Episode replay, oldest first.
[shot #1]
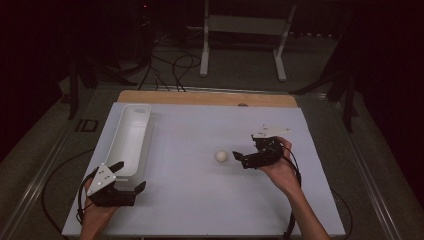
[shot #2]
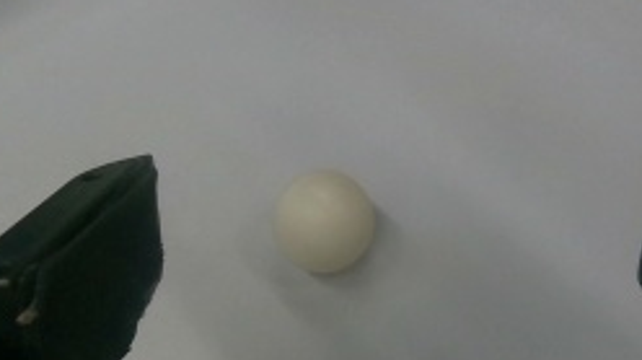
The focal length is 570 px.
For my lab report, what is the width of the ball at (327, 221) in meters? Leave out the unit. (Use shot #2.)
0.040
